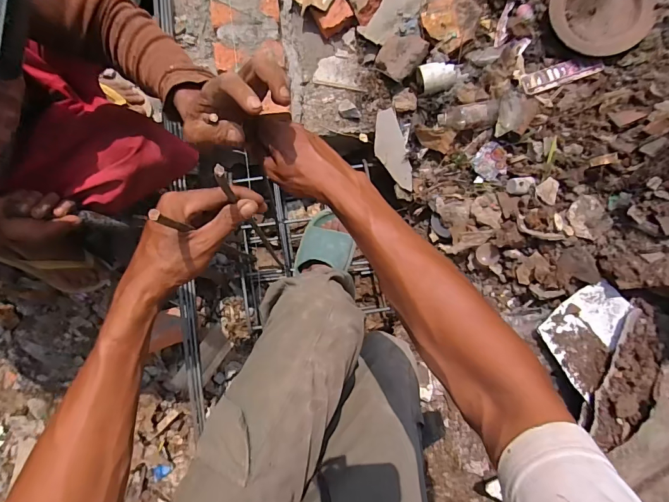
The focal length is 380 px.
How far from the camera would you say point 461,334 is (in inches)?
12.54

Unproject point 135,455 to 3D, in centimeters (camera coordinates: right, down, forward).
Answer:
(-41.8, 43.0, 80.3)

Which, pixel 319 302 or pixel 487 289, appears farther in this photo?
pixel 487 289

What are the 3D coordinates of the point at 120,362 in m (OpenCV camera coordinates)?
(-0.185, 0.096, 0.329)

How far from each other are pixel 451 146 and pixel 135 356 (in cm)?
74.3

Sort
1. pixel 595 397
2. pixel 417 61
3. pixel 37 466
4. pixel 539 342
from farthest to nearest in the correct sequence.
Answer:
pixel 417 61
pixel 539 342
pixel 595 397
pixel 37 466

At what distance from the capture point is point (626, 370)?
619 mm

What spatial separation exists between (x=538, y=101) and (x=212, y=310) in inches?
35.54

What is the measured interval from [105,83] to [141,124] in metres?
0.273

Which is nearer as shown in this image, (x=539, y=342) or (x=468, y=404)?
(x=468, y=404)

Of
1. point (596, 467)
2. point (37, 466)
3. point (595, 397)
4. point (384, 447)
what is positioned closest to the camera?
point (596, 467)

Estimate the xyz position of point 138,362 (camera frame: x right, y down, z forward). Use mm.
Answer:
(-177, 100, 343)

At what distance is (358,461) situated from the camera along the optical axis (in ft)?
1.698

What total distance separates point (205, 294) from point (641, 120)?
3.282 ft

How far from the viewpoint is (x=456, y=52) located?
0.838m

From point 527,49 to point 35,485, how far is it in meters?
1.013

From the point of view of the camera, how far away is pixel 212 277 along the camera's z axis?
1.001 meters

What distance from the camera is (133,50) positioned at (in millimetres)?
464

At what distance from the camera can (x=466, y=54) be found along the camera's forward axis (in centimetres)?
83.4

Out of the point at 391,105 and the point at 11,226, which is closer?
the point at 11,226

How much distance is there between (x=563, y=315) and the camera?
0.687m

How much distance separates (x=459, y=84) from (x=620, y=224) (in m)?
0.424

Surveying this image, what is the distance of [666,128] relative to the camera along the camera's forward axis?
0.657 meters
